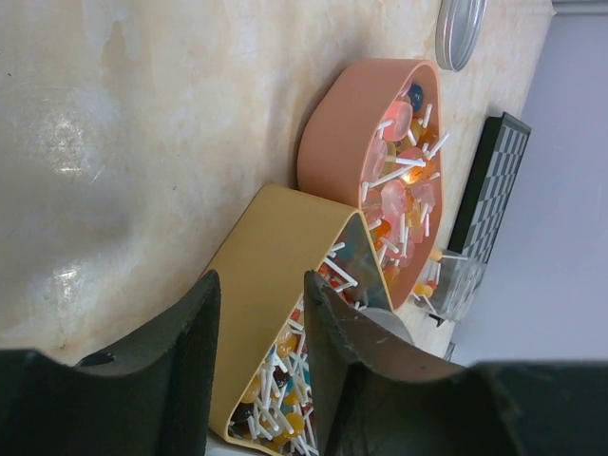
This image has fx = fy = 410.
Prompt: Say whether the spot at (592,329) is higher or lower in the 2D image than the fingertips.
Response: lower

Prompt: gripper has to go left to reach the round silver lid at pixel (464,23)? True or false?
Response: false

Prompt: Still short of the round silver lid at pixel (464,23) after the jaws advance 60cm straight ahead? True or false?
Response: false

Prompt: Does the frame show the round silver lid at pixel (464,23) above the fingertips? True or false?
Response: true

